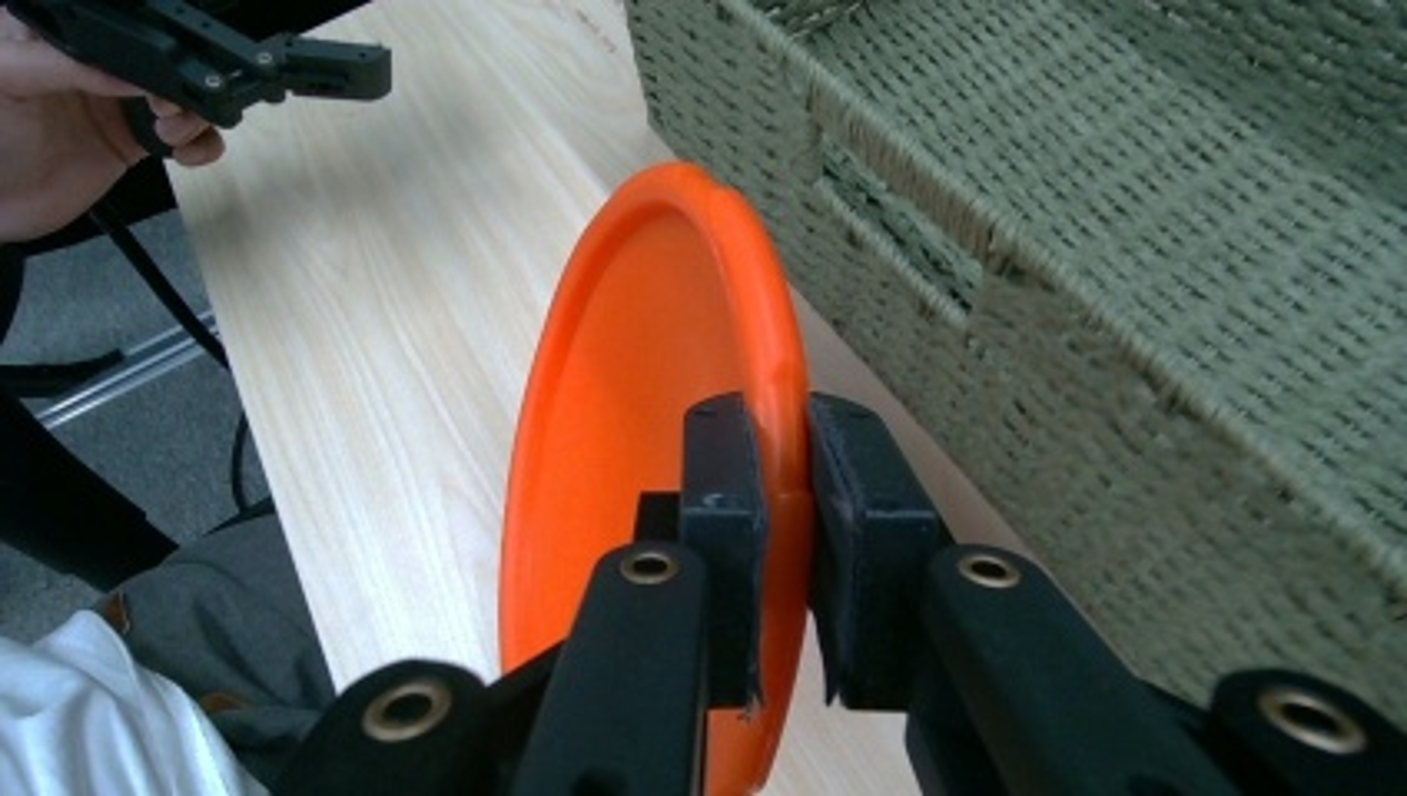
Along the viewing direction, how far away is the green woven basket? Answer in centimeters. Roughly 31.3 cm from the viewpoint.
